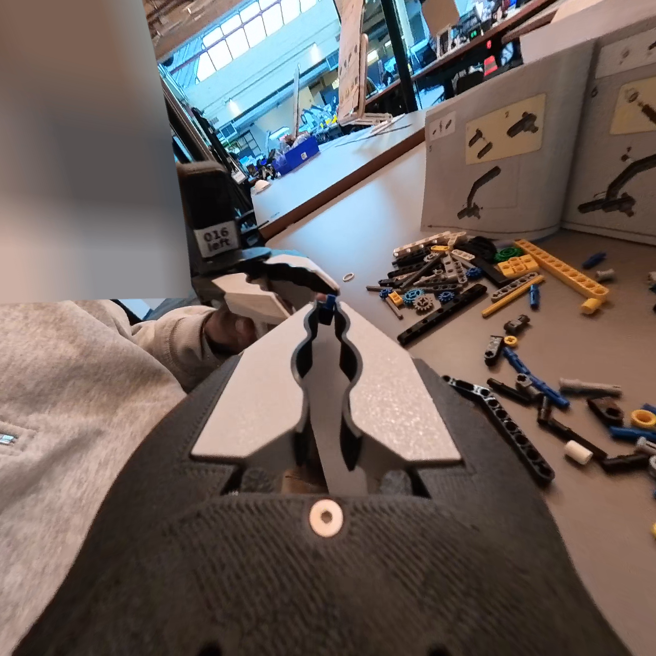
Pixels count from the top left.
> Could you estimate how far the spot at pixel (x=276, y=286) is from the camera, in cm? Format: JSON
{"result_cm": 25.0}
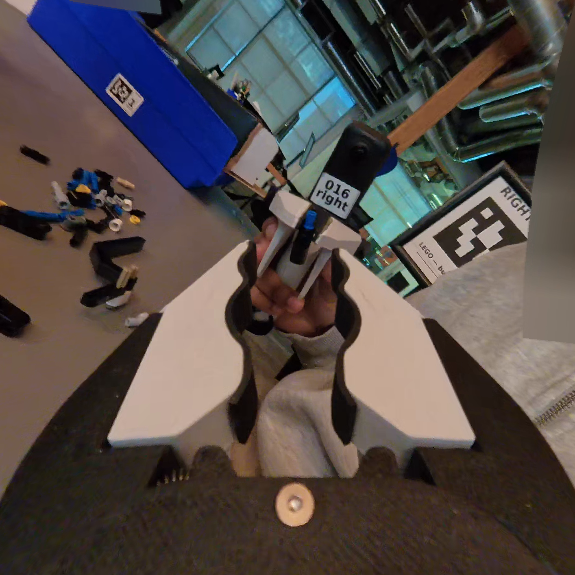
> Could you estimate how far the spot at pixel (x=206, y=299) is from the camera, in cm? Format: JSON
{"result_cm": 10.1}
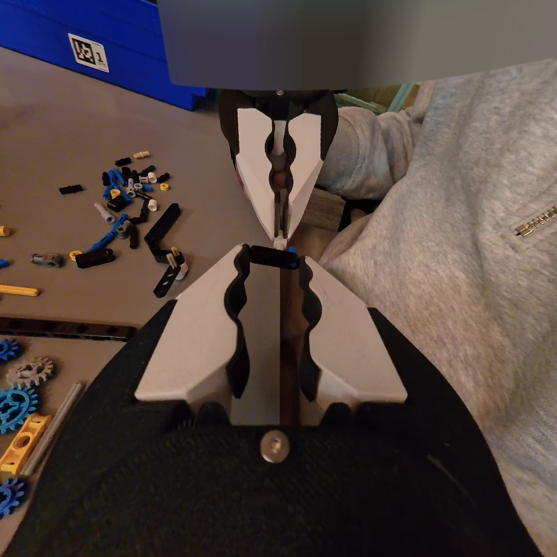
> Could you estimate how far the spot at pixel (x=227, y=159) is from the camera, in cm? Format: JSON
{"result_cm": 32.2}
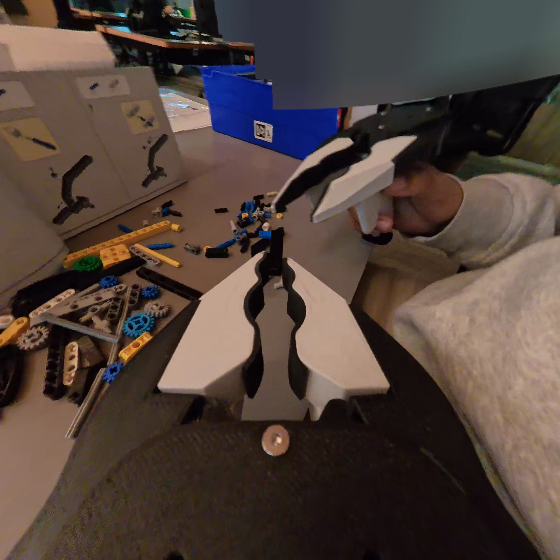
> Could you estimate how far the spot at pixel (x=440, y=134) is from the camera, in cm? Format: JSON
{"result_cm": 16.7}
